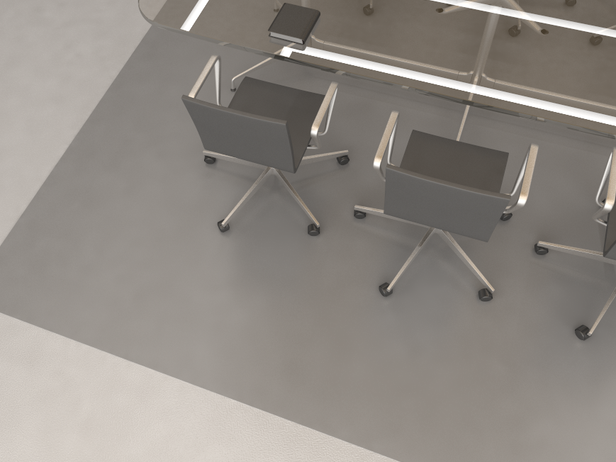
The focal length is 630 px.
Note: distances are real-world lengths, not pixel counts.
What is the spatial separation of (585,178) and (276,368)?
1739 mm

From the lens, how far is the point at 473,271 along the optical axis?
8.98 feet

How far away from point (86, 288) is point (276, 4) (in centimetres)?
152

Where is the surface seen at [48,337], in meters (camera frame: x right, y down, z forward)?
(-1.14, 0.47, 2.73)

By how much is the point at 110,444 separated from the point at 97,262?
84cm

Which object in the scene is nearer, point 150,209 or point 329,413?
point 329,413

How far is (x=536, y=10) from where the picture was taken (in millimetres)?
2621

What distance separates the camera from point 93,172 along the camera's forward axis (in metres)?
3.17

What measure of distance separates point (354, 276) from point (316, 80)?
1.21 meters

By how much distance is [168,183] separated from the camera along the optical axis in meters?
3.12

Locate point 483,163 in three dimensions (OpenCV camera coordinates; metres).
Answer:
(0.72, -0.28, 2.60)

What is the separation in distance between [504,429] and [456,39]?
5.12ft

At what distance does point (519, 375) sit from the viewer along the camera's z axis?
8.47 feet

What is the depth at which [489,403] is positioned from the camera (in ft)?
8.30

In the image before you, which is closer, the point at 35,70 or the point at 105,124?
the point at 105,124

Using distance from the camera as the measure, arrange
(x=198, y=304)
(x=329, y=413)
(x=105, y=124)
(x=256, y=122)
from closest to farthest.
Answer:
(x=256, y=122) < (x=329, y=413) < (x=198, y=304) < (x=105, y=124)

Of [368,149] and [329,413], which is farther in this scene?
[368,149]

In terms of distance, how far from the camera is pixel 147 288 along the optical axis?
9.29 feet

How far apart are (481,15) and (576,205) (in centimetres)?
101

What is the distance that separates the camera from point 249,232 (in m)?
2.96

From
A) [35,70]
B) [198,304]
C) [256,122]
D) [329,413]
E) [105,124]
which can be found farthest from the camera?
[35,70]

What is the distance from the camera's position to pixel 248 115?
90.1 inches

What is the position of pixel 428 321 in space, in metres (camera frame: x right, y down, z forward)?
(0.52, 0.39, 2.71)
